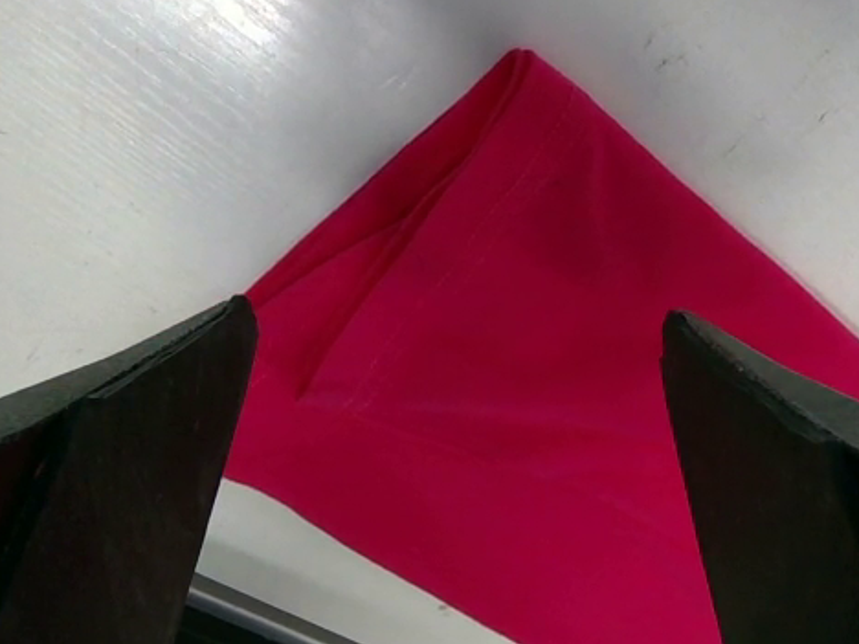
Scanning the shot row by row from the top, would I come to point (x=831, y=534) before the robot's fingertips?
no
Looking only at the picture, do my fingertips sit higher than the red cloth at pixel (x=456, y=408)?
yes
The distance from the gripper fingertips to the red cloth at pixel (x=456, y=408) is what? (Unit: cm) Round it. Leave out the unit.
11
